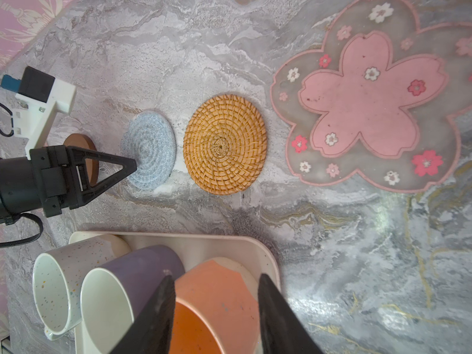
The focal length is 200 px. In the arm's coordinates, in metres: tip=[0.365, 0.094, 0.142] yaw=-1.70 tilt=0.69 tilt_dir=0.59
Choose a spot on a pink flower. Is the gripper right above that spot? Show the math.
Pink flower: pixel (426, 161)
Spot straight below the gripper: (271, 227)
Gap right in the image ≈ 0.117 m
Gap up in the image ≈ 0.059 m
Image right, in the arm's axes = (cos(yaw), sin(yaw)) = (cos(-1.70), sin(-1.70)) = (-0.129, -0.992)
Image up, in the arm's axes = (-sin(yaw), cos(yaw)) = (0.992, -0.129)
Move = gap right · image right + gap up · image up = 0.117 · (-0.129, -0.992) + 0.059 · (0.992, -0.129) = (0.043, -0.124) m
Goal = tip + move = (0.365, 0.094) + (0.043, -0.124) = (0.408, -0.030) m
Distance to move = √(0.043² + (-0.124)²) = 0.131 m
Lined up (within 0.02 m)? 0.131 ≥ 0.02, so no
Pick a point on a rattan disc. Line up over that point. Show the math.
Rattan disc: pixel (226, 133)
Spot straight below the gripper: (271, 227)
Gap right in the image ≈ -0.048 m
Gap up in the image ≈ 0.096 m
Image right, in the arm's axes = (cos(yaw), sin(yaw)) = (cos(-1.70), sin(-1.70)) = (-0.129, -0.992)
Image up, in the arm's axes = (-sin(yaw), cos(yaw)) = (0.992, -0.129)
Move = gap right · image right + gap up · image up = -0.048 · (-0.129, -0.992) + 0.096 · (0.992, -0.129) = (0.101, 0.035) m
Goal = tip + move = (0.365, 0.094) + (0.101, 0.035) = (0.466, 0.129) m
Distance to move = √(0.101² + 0.035²) = 0.107 m
Lined up to begin with (within 0.02 m)? 0.107 ≥ 0.02, so no
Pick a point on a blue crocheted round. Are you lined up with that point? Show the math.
Blue crocheted round: pixel (149, 142)
Spot straight below the gripper: (271, 227)
Gap right in the image ≈ -0.172 m
Gap up in the image ≈ 0.099 m
Image right, in the arm's axes = (cos(yaw), sin(yaw)) = (cos(-1.70), sin(-1.70)) = (-0.129, -0.992)
Image up, in the arm's axes = (-sin(yaw), cos(yaw)) = (0.992, -0.129)
Move = gap right · image right + gap up · image up = -0.172 · (-0.129, -0.992) + 0.099 · (0.992, -0.129) = (0.120, 0.158) m
Goal = tip + move = (0.365, 0.094) + (0.120, 0.158) = (0.485, 0.252) m
Distance to move = √(0.120² + 0.158²) = 0.198 m
Lined up (within 0.02 m)? 0.198 ≥ 0.02, so no
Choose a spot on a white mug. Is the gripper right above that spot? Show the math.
White mug: pixel (62, 266)
Spot straight below the gripper: (271, 227)
Gap right in the image ≈ -0.212 m
Gap up in the image ≈ -0.043 m
Image right, in the arm's axes = (cos(yaw), sin(yaw)) = (cos(-1.70), sin(-1.70)) = (-0.129, -0.992)
Image up, in the arm's axes = (-sin(yaw), cos(yaw)) = (0.992, -0.129)
Move = gap right · image right + gap up · image up = -0.212 · (-0.129, -0.992) + (-0.043) · (0.992, -0.129) = (-0.015, 0.216) m
Goal = tip + move = (0.365, 0.094) + (-0.015, 0.216) = (0.350, 0.310) m
Distance to move = √((-0.015)² + 0.216²) = 0.217 m
Lined up (within 0.02 m)? 0.217 ≥ 0.02, so no
